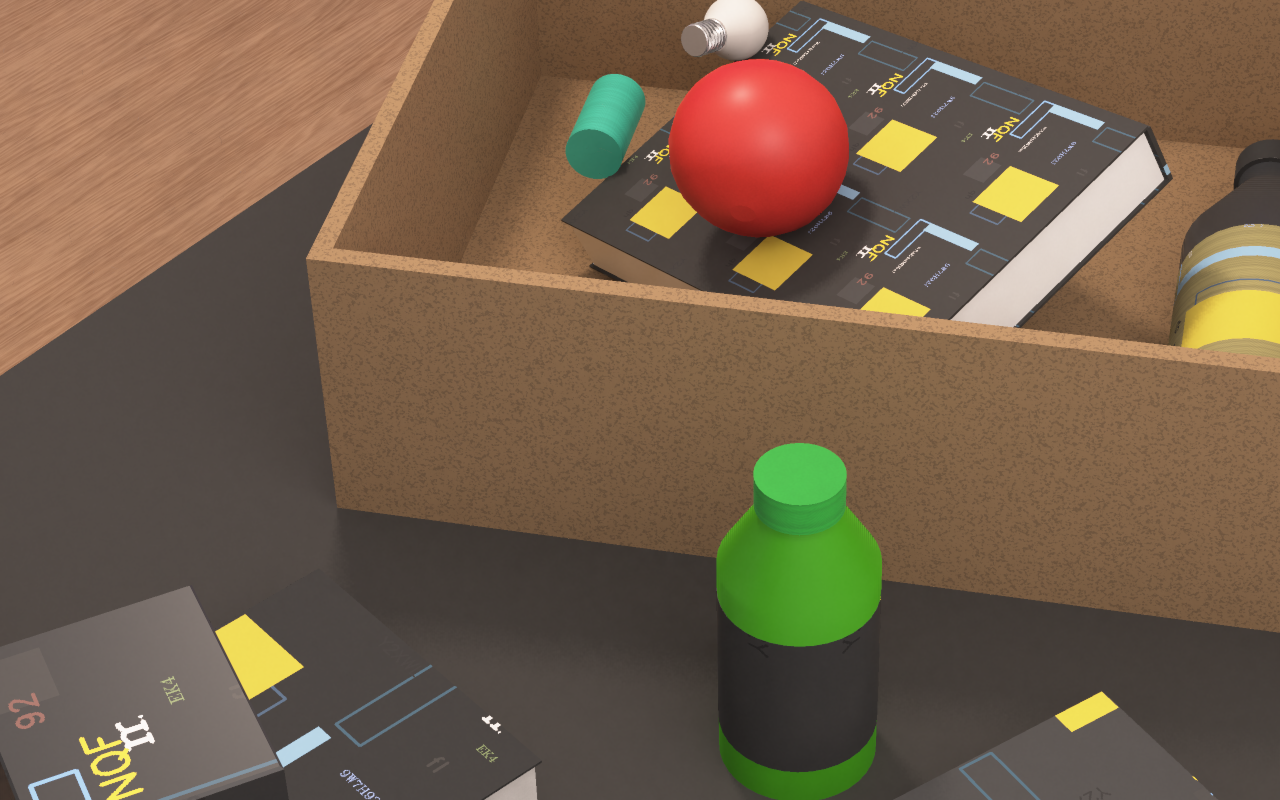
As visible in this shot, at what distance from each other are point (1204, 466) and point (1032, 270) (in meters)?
0.108

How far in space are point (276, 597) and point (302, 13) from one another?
62.90 inches

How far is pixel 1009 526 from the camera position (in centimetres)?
107.9

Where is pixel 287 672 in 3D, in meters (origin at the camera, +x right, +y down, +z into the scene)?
(-0.122, 0.095, 1.044)

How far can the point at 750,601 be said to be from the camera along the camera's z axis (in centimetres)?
97.5

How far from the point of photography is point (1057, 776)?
0.991m

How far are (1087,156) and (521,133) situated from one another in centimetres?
30.5

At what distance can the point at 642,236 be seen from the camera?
47.33 inches

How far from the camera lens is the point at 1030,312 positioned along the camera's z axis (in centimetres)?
111.0

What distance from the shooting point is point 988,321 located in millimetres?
1100

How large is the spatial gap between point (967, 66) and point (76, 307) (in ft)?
4.108

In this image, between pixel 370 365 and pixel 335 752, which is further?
pixel 370 365

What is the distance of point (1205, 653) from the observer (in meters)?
1.076

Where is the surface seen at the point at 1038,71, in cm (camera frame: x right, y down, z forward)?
(17.2, -14.2, 130.1)

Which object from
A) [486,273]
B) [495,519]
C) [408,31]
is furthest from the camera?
[408,31]

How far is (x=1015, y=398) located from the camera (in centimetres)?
104.0

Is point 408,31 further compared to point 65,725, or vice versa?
point 408,31
